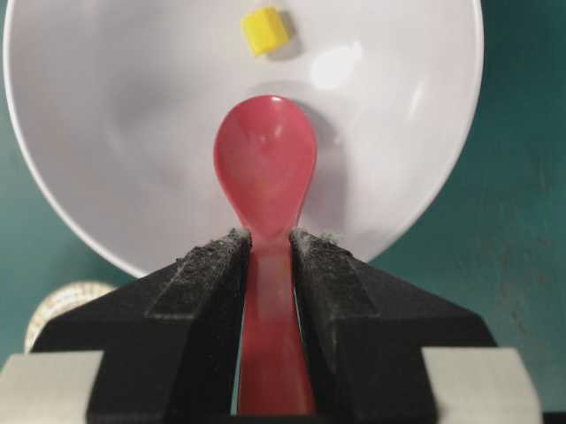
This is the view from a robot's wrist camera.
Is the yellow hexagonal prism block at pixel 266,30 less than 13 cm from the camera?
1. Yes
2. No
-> 2
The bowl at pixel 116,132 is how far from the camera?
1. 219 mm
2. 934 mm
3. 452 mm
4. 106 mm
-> 1
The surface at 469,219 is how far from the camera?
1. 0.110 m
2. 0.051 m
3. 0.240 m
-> 3
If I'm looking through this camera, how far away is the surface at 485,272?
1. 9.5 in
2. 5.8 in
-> 1
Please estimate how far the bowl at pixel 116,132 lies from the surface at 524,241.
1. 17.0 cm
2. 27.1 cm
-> 1
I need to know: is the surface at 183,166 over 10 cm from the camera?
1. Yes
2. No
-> 1
